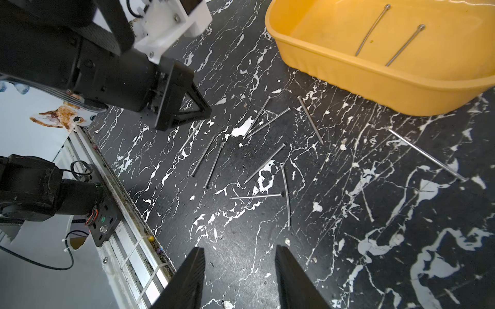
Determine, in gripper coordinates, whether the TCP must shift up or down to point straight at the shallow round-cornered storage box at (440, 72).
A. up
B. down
A.
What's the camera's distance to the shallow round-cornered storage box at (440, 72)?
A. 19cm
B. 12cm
A.
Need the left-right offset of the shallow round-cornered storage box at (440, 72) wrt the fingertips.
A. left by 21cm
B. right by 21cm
B.
